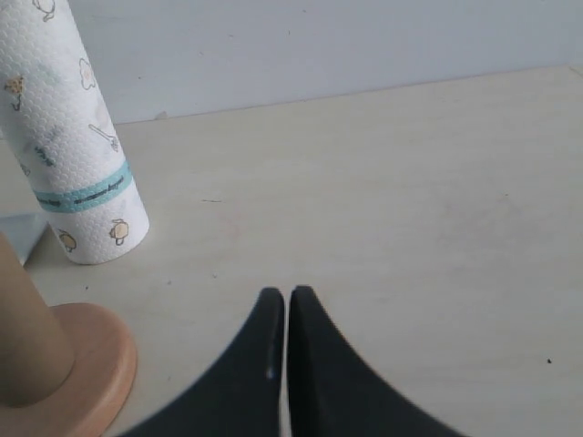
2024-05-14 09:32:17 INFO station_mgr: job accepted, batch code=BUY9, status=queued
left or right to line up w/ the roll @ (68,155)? Confirmed: left.
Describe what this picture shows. A mostly bare light-coloured tabletop with a patterned paper towel roll and a brown round-based object at the left, and dark gripper fingers at the bottom.
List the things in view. paper towel roll, brown round-based object, table, wall, gripper fingers
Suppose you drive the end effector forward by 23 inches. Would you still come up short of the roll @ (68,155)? Nope.
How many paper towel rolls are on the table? There is one paper towel roll.
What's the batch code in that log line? The batch code is BUY9.
